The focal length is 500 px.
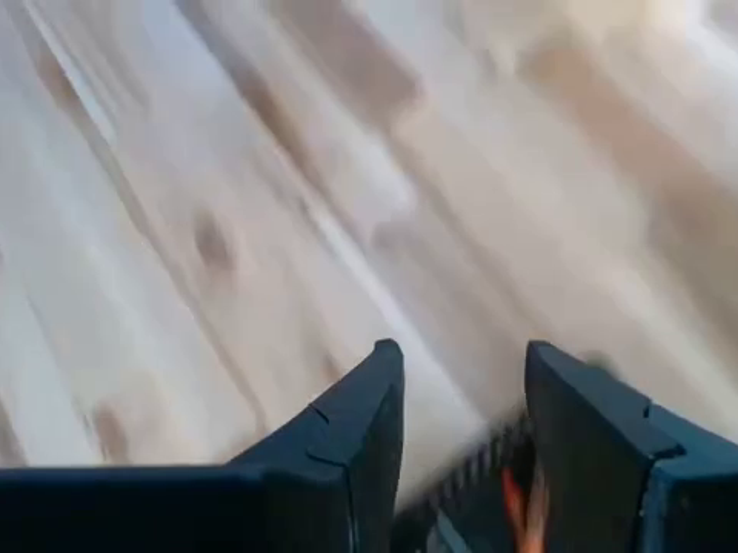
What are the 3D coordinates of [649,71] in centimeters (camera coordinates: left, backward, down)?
(-14.9, -24.8, -10.9)

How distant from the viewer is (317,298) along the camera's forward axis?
0.898ft

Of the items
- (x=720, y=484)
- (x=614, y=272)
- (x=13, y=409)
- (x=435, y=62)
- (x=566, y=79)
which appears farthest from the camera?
(x=13, y=409)

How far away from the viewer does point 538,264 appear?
0.24 metres

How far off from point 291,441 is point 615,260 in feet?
0.71

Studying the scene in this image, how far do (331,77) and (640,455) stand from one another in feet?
0.95

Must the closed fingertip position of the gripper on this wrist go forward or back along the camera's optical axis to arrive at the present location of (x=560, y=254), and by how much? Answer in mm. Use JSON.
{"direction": "forward", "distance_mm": 134}

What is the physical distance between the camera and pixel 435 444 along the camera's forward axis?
239 millimetres

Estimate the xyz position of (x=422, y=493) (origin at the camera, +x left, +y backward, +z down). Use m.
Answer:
(-0.025, -0.235, 0.103)

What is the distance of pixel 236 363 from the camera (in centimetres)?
27.9

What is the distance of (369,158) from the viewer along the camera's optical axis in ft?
0.93

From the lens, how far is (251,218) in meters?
0.30

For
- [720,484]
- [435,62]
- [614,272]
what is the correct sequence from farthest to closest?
[435,62] > [614,272] > [720,484]

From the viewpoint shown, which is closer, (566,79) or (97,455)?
(566,79)

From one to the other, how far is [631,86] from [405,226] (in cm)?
14.1

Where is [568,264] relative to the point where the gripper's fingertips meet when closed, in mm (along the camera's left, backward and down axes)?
(-76, -132, -24)

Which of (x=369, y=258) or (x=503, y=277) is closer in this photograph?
(x=503, y=277)

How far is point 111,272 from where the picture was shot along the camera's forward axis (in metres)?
0.32

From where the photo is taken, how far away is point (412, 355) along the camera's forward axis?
25.2 centimetres

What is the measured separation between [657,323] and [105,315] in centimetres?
30.2

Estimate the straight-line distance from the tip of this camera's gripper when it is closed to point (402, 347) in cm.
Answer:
14.8

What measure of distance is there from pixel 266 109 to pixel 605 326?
230mm

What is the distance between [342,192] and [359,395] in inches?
8.51

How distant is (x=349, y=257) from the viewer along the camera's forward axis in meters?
0.27

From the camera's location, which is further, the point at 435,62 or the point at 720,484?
the point at 435,62

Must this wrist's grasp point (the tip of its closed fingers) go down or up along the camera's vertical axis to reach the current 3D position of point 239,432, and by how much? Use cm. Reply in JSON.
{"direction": "down", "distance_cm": 6.3}

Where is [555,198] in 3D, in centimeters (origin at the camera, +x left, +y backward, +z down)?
(-9.6, -24.8, -4.0)
